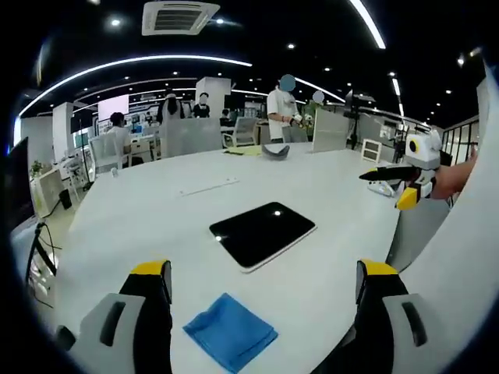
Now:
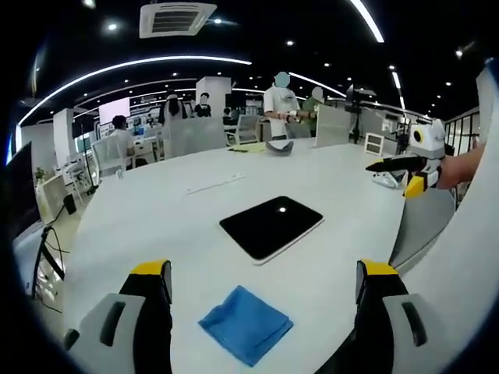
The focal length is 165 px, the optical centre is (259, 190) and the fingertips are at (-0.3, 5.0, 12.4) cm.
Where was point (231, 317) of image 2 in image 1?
[216, 324]
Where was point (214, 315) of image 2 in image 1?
[198, 322]
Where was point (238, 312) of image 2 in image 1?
[223, 320]
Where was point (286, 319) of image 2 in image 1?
[271, 329]
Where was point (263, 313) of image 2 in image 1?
[248, 322]
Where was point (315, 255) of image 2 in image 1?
[305, 264]
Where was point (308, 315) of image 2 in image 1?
[296, 324]
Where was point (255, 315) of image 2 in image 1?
[239, 324]
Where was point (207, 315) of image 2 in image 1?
[191, 321]
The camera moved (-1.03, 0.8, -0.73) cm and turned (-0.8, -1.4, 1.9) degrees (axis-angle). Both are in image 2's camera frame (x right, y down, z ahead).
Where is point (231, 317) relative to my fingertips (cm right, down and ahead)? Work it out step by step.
In image 1: (216, 324)
Lens distortion: too large to triangulate
Depth by eye: about 17.6 cm
Right of the camera: about -3.7 cm
Down from the camera: about 17.6 cm
Offset = (right, down, depth) - fingertips = (-3.7, 17.6, 17.6) - (-0.3, 5.0, 12.4) = (-3.4, 12.6, 5.2) cm
Between the fingers? no
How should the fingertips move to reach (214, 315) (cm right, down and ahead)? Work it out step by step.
In image 1: (198, 322)
Lens distortion: too large to triangulate
Depth by eye: about 17.3 cm
Right of the camera: about -6.2 cm
Down from the camera: about 17.3 cm
Offset = (right, down, depth) - fingertips = (-6.2, 17.3, 17.3) - (-0.3, 5.0, 12.4) = (-5.9, 12.3, 4.9) cm
Between the fingers? no
